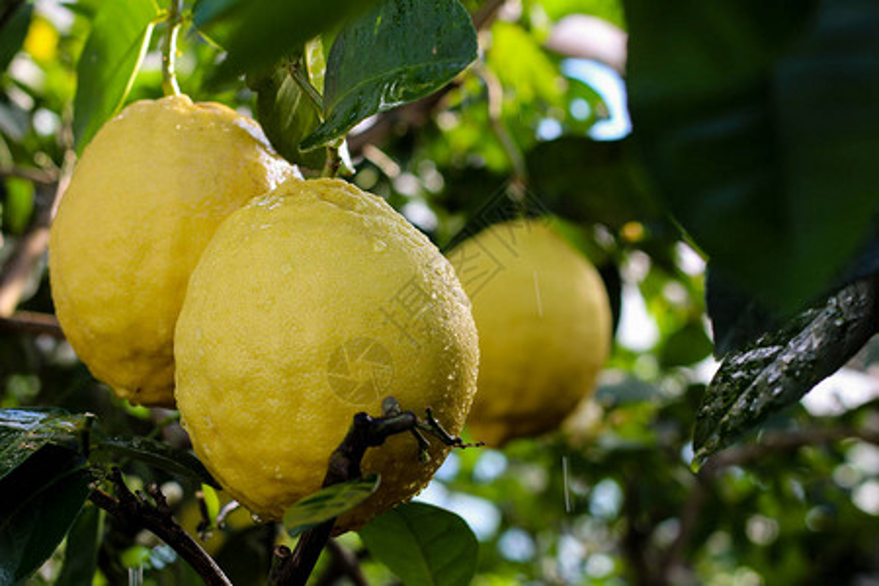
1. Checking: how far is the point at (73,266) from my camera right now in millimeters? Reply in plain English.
The camera is 453 millimeters from the point at (73,266).
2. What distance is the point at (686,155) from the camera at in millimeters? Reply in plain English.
Maybe 286 millimeters.
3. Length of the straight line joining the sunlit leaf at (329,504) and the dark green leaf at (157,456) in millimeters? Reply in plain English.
That's roughly 102 millimeters.
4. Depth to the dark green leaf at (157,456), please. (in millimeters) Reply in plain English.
I'd estimate 442 millimeters.
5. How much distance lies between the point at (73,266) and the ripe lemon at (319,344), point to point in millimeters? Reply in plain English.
Roughly 112 millimeters in a straight line.
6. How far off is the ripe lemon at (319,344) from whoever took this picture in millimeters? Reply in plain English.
Estimated at 385 millimeters.
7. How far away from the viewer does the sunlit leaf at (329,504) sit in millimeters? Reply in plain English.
Around 360 millimeters.
